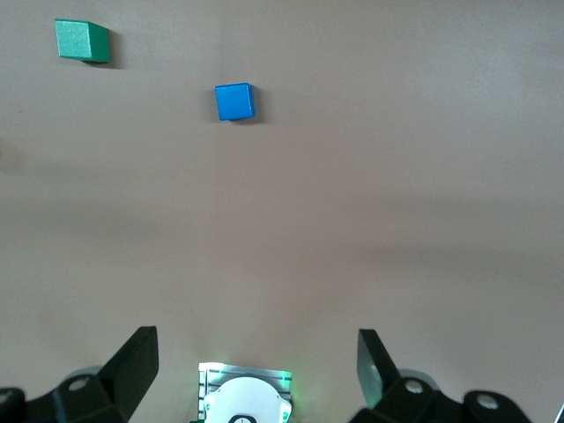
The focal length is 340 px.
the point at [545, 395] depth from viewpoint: 70.6 cm
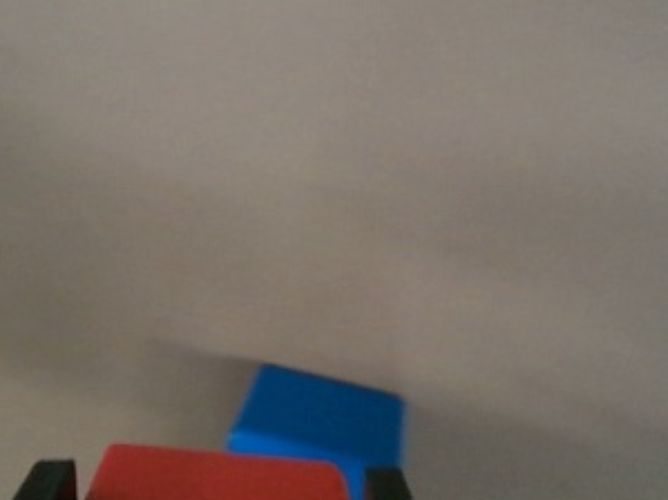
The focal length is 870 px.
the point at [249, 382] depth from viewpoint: 29.2 cm
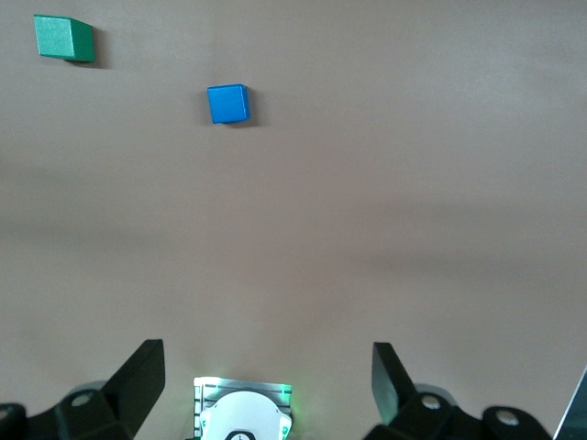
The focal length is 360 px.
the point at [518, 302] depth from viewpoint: 65.3 cm
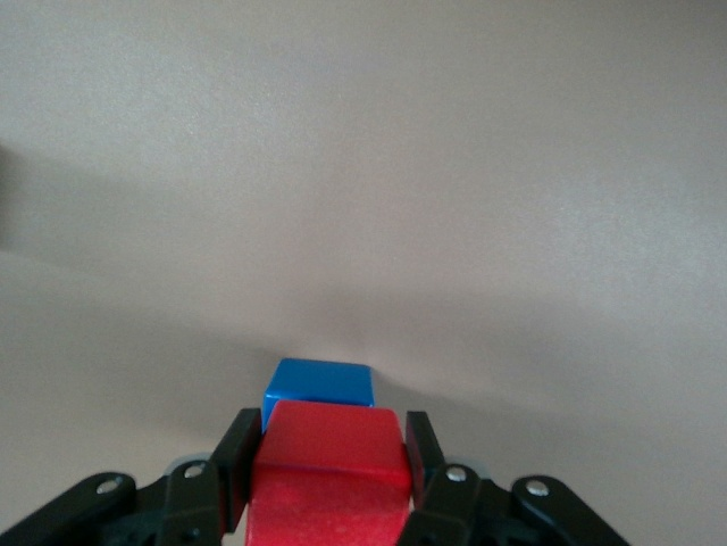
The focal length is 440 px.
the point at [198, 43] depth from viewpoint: 21.6 cm
